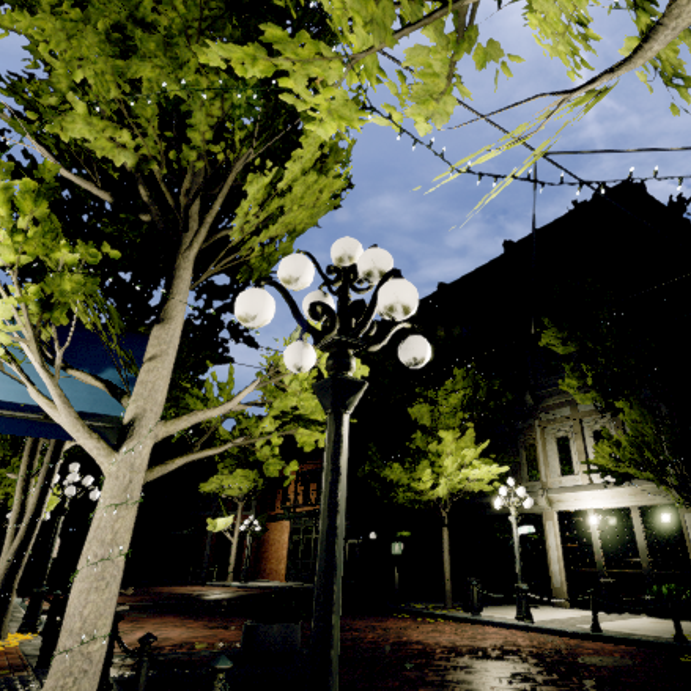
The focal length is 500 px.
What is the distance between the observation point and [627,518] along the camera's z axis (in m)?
16.2

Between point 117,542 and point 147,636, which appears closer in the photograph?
point 117,542

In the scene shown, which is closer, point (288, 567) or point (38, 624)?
point (38, 624)

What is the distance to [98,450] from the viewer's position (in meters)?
4.55

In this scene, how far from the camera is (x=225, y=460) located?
3599 centimetres

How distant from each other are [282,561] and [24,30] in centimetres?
3427

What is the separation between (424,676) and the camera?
8.97 meters

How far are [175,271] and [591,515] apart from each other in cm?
1692

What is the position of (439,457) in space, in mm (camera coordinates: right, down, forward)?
(3209, 3554, 16998)

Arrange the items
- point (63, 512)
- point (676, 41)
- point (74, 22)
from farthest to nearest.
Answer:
point (63, 512), point (74, 22), point (676, 41)

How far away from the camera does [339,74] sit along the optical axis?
7.05ft

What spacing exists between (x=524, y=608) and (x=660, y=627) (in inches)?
130

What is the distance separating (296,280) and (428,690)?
24.2 ft

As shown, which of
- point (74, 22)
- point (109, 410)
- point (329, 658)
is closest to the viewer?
point (329, 658)

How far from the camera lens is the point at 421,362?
12.1ft

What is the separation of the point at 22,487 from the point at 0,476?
30.1ft

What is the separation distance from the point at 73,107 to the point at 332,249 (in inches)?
140

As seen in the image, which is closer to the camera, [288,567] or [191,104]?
[191,104]

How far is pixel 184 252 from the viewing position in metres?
5.43

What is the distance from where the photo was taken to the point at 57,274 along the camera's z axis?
390 centimetres

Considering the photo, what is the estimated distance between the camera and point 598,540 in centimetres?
1687

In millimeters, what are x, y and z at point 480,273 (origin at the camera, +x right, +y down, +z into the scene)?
(6787, -3706, 24162)

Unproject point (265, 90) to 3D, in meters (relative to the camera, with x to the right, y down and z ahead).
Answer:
(-0.80, -2.62, 4.94)
